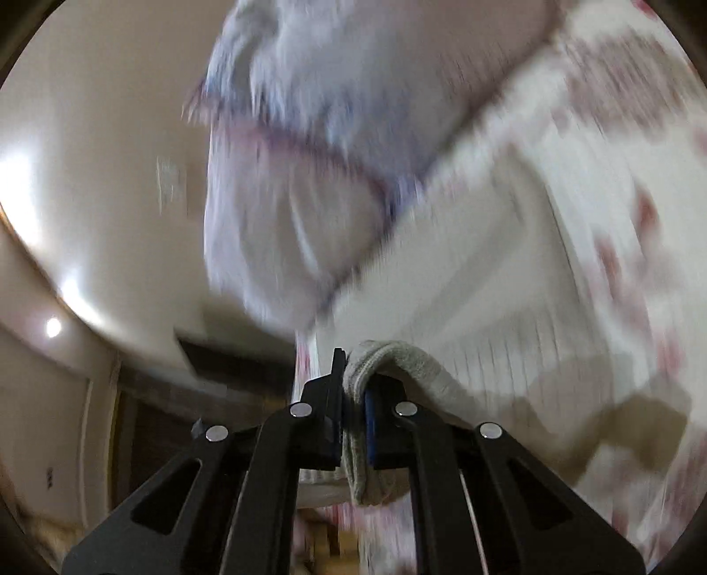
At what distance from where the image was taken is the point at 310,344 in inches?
29.01

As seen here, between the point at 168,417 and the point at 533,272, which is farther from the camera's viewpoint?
the point at 168,417

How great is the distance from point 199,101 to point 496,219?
0.406 metres

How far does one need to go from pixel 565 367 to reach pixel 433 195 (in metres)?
0.258

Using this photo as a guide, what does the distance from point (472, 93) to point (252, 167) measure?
0.306m

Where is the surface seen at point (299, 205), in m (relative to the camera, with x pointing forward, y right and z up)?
(0.387, -0.081, 0.128)

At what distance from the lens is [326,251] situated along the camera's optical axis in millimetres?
450

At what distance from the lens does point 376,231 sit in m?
0.414

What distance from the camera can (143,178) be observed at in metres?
0.444

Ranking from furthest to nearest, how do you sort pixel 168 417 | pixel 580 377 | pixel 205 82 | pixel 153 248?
pixel 168 417
pixel 153 248
pixel 205 82
pixel 580 377

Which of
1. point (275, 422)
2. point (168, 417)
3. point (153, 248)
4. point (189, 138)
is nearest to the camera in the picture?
point (275, 422)

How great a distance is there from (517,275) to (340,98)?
0.841 ft

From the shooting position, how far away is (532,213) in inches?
7.33

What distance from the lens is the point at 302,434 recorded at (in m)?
0.073

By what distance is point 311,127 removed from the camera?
11.57 inches

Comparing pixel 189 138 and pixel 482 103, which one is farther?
pixel 189 138

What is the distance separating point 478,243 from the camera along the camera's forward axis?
0.810 ft

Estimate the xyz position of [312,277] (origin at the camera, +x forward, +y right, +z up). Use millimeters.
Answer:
(519, -79, 25)

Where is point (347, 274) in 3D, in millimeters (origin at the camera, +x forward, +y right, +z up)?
(502, -10, 30)

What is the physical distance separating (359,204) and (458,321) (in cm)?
22.5

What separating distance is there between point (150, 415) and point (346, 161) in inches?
132.54

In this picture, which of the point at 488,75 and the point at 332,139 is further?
the point at 332,139

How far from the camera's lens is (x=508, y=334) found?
20.1 cm
